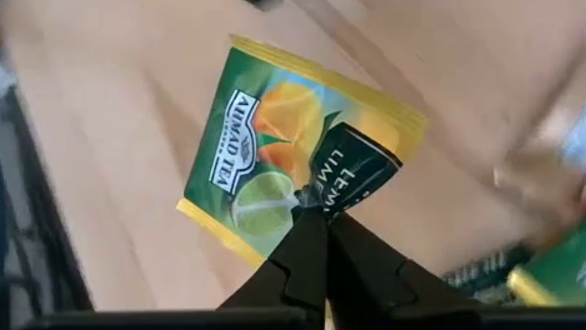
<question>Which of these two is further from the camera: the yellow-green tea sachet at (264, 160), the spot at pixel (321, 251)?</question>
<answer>the yellow-green tea sachet at (264, 160)</answer>
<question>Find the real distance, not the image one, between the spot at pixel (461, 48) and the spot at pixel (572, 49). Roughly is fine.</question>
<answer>36 mm</answer>
